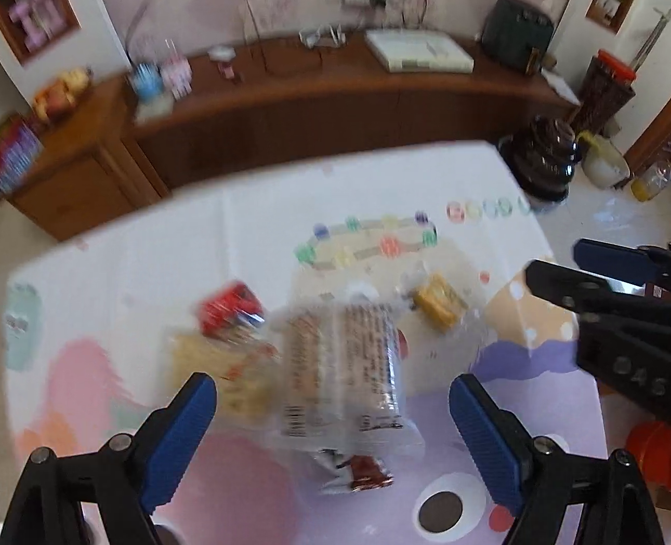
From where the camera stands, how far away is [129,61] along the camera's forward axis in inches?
30.20

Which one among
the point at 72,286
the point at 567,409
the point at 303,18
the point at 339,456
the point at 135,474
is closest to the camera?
the point at 135,474

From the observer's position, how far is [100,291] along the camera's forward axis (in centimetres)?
26.3

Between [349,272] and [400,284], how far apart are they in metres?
0.045

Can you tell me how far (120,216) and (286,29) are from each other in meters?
0.911

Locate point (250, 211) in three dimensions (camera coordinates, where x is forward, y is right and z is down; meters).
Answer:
(0.296, -0.081, -0.059)

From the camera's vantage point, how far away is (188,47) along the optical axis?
888 mm

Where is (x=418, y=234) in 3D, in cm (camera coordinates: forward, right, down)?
(28.9, 7.7, -3.6)

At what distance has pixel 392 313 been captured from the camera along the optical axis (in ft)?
0.857

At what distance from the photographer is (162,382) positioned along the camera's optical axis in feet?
0.769

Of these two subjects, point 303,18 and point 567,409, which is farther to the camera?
point 303,18

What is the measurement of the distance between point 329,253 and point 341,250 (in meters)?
0.011

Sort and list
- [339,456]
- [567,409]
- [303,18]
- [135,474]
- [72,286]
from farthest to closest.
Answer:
[303,18] → [72,286] → [567,409] → [339,456] → [135,474]

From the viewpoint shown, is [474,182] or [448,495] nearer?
[448,495]

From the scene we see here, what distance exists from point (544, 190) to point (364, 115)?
729 millimetres

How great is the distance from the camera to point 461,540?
0.608ft

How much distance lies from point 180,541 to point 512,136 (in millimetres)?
1494

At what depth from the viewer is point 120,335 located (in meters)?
0.248

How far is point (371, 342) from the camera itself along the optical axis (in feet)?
0.672

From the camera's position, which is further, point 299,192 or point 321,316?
point 299,192

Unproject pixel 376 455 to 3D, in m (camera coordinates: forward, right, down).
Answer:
(0.196, 0.029, 0.127)

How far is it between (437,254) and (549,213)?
1.193m

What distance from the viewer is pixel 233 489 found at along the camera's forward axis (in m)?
0.203
